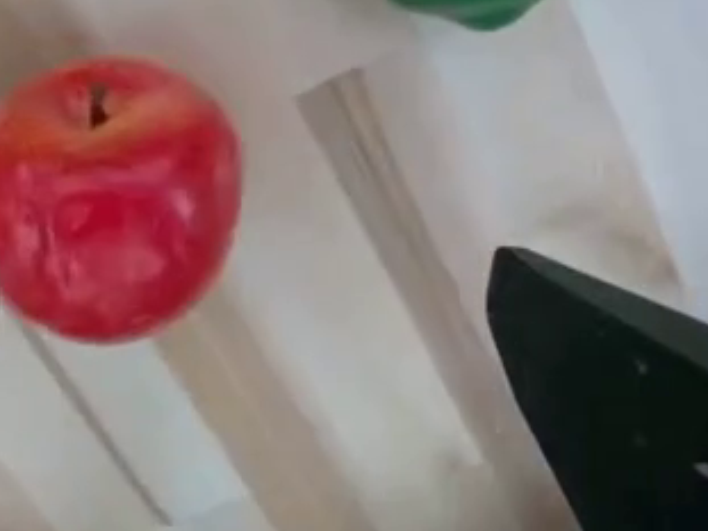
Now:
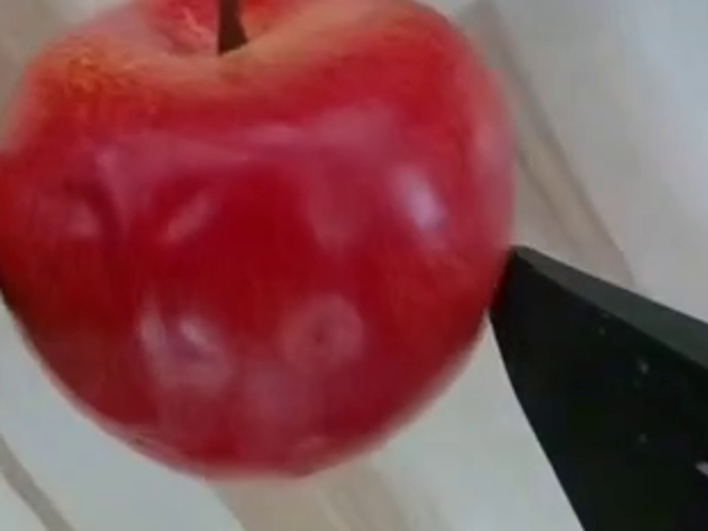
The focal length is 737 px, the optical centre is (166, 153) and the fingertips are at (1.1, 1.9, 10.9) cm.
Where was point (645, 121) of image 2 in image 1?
[446, 149]
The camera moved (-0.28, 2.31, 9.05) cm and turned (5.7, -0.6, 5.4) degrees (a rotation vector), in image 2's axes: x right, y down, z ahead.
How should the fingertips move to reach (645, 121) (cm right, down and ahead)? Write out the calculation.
In image 1: (446, 149)
Lens distortion: small
Without the rotation = (446, 149) rotated by (-5.7, 0.6, -5.4) degrees = (457, 196)
Disparity in x = 457 - 645 = -188 px
Pixels from centre = 457 - 166 = 291 px
Depth = (focal length · move right - pixels from centre · move ahead) / disparity = (737 · (-0.28) - 291 · 9.05) / (-188) = (-206.36 - 2633.55) / (-188) = -2839.91 / (-188) = 15.1 cm
Right of the camera = (x - centre x) · depth / focal length = (645 - 166) · 15.1 / 737 = 9.8 cm
Down from the camera = (y - centre y) · depth / focal length = (121 - 153) · 15.1 / 737 = -0.7 cm
Offset = (right, down, depth) - fingertips = (9.8, -0.7, 15.1) - (1.1, 1.9, 10.9) = (8.7, -2.6, 4.2) cm
Between the fingers? no
